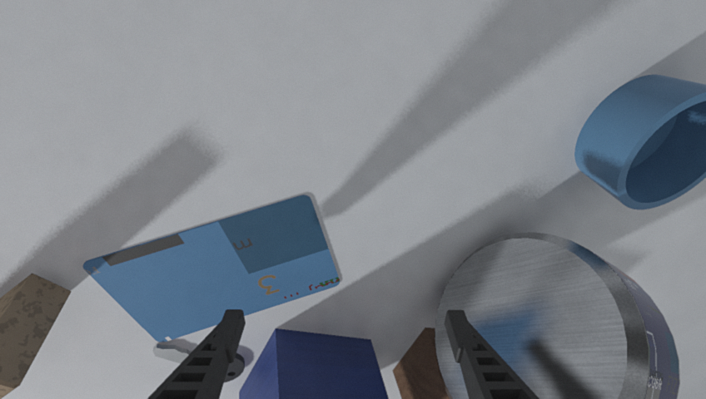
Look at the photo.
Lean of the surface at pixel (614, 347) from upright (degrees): 0
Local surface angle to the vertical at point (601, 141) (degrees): 4
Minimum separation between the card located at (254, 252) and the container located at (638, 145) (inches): 4.4
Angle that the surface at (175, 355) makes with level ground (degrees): 1
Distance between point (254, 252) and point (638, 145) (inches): 5.8
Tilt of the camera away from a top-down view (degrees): 37
